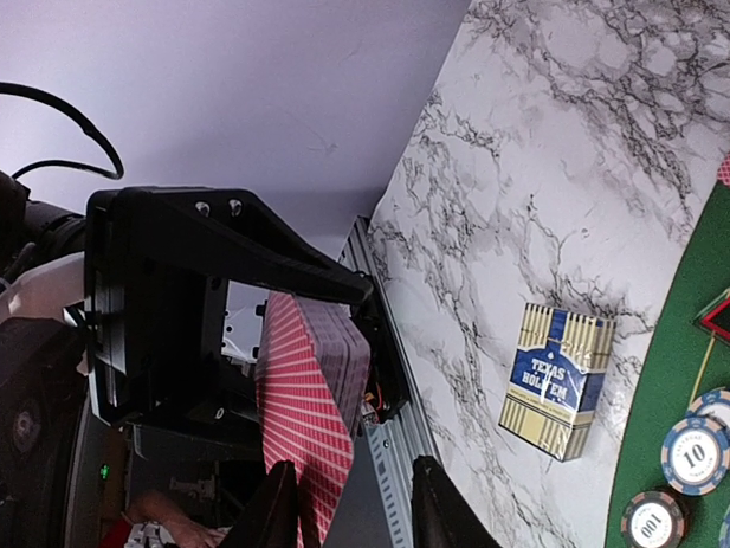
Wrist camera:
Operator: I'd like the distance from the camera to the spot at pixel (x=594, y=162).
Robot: 243 millimeters
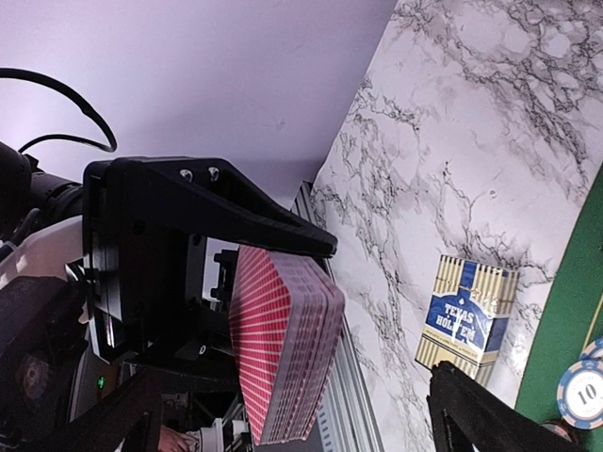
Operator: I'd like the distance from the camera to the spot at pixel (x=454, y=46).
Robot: 267 millimeters
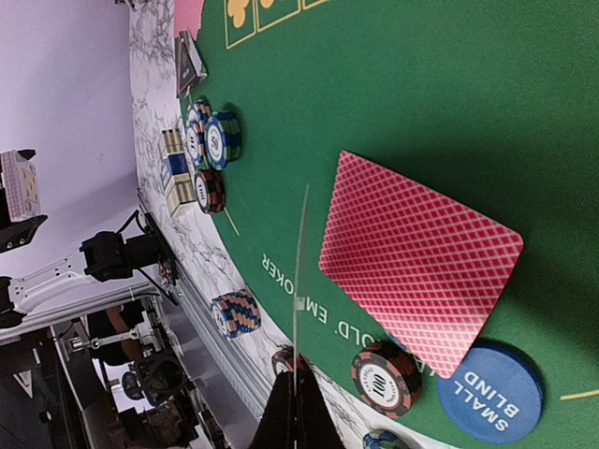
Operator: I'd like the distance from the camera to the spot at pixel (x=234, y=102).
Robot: 216 millimeters
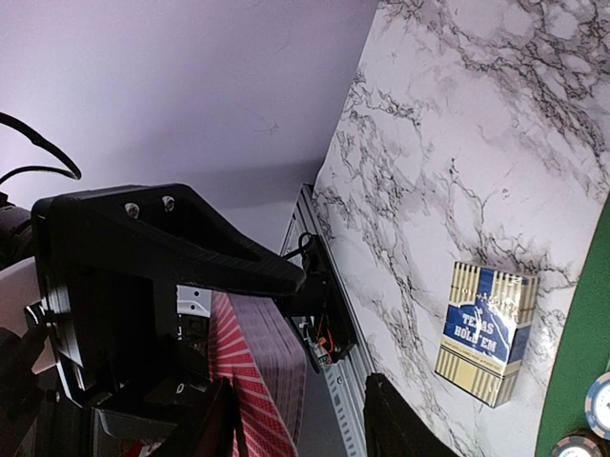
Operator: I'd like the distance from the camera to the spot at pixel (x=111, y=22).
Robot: 345 millimeters
